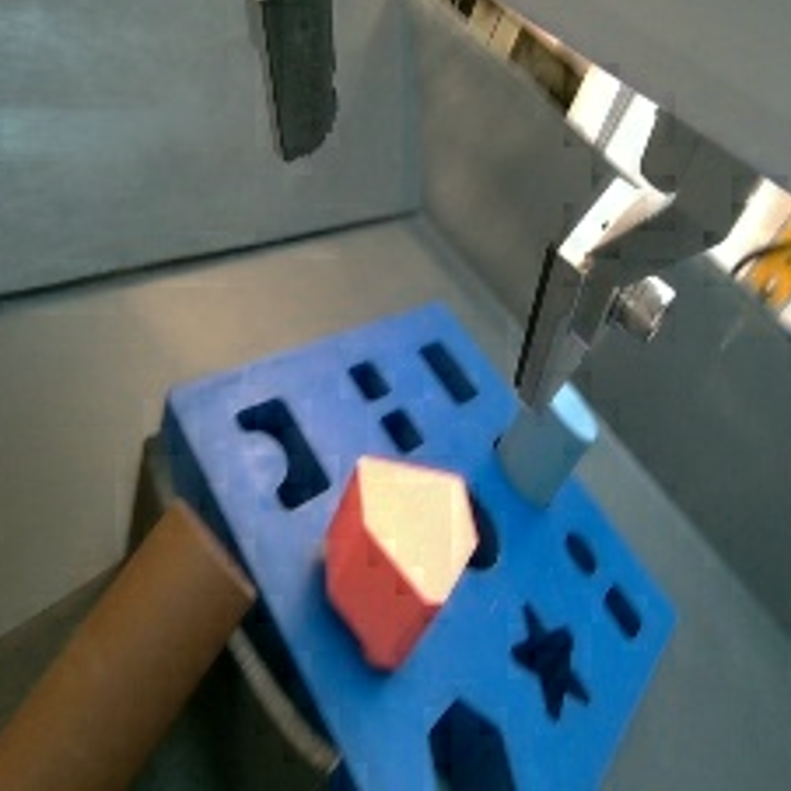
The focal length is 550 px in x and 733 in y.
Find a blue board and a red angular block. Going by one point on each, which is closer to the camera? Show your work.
Blue board: at (411, 386), depth ≈ 35.7 cm
Red angular block: at (400, 540), depth ≈ 21.4 cm
Depths: 21.4 < 35.7
Closer: red angular block
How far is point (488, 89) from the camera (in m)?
0.571
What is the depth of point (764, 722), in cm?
39.5
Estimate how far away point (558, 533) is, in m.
0.336
